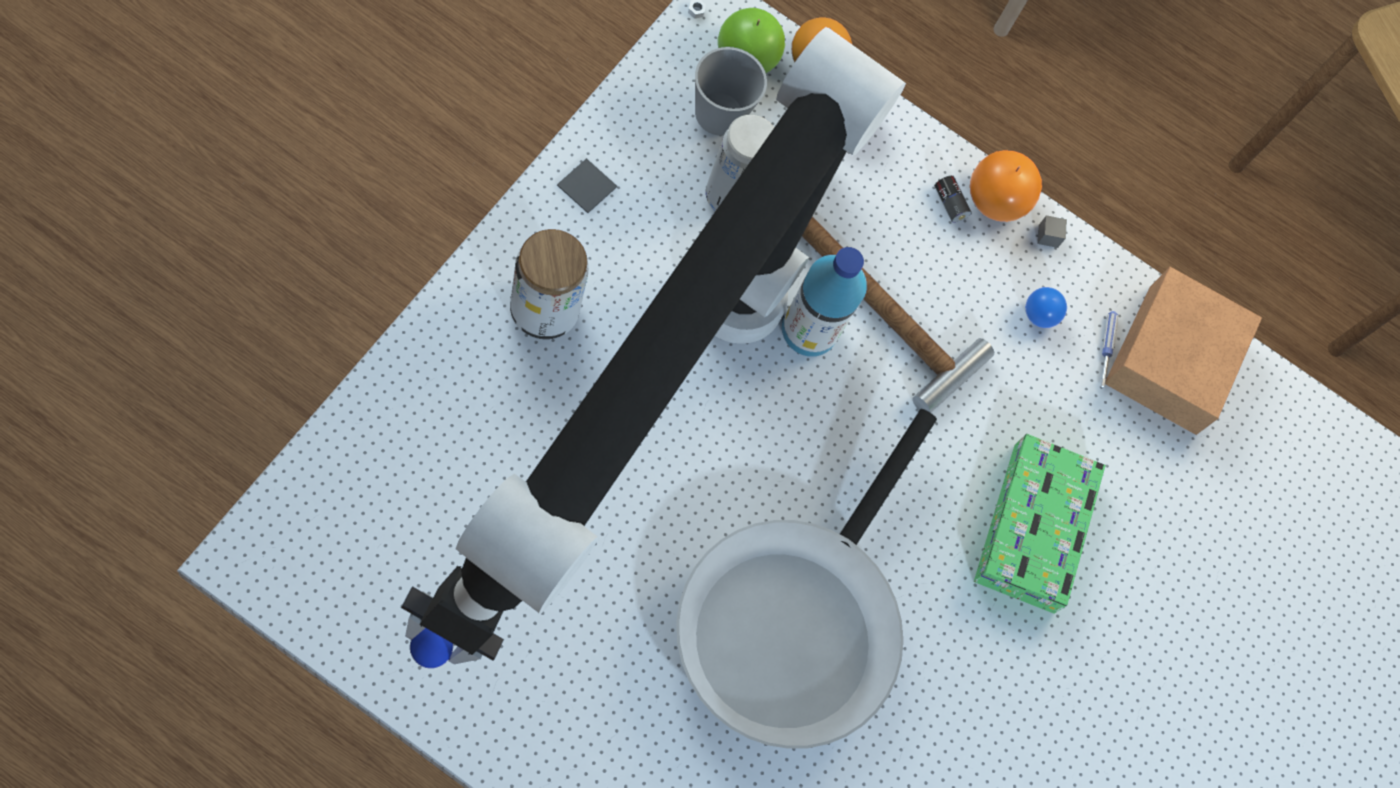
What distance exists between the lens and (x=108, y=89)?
8.910 ft

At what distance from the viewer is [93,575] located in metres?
2.441

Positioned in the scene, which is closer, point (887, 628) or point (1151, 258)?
point (887, 628)

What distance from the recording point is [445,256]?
8.883 feet

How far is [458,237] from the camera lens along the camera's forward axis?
2.723 metres

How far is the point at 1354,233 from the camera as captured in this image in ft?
9.866

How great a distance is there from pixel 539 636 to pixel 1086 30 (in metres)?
1.868

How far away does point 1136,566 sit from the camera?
184.4 cm

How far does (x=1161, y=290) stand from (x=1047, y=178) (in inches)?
42.34

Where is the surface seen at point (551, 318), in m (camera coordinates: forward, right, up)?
(1.765, -0.159, 0.081)

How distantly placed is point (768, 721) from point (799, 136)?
0.626m

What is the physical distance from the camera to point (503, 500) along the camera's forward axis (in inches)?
52.20

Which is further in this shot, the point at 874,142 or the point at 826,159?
the point at 874,142

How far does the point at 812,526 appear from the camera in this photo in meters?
1.752

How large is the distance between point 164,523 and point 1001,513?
4.348 ft

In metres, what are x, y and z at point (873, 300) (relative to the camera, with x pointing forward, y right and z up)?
(1.884, 0.198, 0.107)

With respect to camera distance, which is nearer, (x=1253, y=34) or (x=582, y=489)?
(x=582, y=489)
